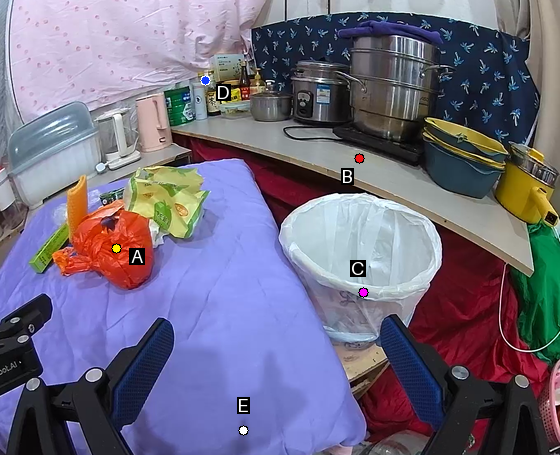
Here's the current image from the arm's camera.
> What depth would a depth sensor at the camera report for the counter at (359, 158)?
Close to 63.6 cm.
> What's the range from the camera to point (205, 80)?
That's 116.9 cm.
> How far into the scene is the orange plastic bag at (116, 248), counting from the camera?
Roughly 29.4 cm from the viewpoint.
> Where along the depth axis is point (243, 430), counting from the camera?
Estimated at 18.0 cm.
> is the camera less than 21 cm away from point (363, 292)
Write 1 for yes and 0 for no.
0
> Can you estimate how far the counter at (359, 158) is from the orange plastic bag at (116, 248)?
They're about 58.8 cm apart.
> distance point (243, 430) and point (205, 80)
About 144.1 cm, straight-line.
